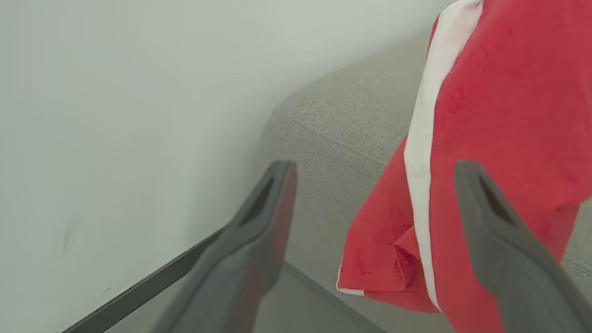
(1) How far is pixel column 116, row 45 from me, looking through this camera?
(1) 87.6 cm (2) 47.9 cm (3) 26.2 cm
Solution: 2
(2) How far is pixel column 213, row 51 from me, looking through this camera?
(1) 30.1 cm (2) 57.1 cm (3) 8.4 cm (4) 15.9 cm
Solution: 2
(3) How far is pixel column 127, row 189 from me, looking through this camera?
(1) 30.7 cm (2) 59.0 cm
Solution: 2
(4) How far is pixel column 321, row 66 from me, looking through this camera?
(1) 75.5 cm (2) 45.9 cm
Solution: 1
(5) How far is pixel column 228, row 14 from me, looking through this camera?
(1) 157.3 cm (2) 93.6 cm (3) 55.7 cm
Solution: 3
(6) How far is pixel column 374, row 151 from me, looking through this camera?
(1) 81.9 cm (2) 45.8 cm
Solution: 2
